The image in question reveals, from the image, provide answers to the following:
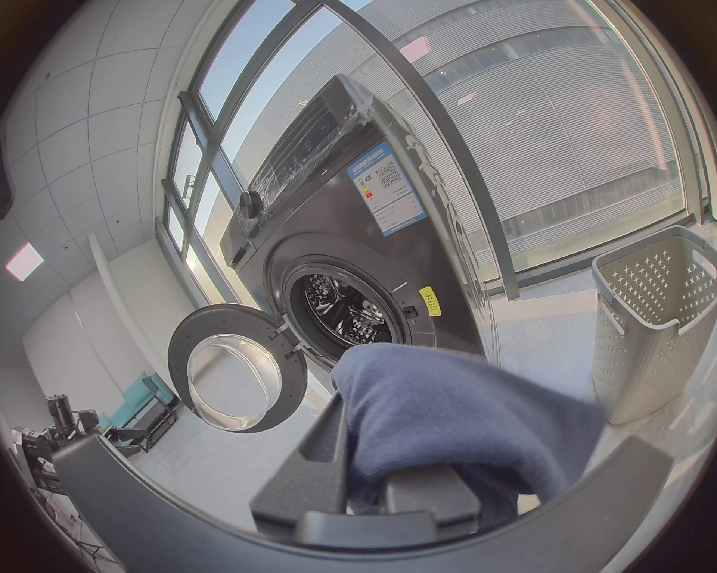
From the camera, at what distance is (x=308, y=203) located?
0.30 m

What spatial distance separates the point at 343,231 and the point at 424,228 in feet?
0.41

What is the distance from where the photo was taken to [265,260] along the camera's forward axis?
441 mm

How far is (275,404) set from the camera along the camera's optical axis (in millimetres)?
537

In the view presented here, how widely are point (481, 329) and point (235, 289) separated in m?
2.89

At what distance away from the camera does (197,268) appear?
2.78 m

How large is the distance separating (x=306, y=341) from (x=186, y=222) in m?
3.11

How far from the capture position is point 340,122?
202 mm

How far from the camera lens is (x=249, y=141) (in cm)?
115.4

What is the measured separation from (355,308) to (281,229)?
0.53m

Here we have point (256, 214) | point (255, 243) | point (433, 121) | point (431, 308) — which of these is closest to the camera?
point (431, 308)

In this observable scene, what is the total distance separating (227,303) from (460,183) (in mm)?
1042

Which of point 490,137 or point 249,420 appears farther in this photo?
point 490,137

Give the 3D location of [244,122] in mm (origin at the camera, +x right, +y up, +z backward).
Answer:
(-883, 1265, -1074)

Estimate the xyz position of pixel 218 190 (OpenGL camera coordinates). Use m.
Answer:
(-1.373, 0.934, -1.511)

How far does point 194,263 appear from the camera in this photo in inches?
107.86

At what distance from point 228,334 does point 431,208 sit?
58.1cm

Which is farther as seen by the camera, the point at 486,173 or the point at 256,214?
the point at 486,173

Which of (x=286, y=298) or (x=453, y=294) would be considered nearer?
(x=453, y=294)

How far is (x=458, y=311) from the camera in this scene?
27.6 centimetres

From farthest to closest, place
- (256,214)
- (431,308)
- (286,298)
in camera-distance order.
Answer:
(286,298), (256,214), (431,308)

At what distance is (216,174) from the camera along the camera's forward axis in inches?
50.22

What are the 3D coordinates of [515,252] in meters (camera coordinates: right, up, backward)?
(0.808, 0.170, -0.825)
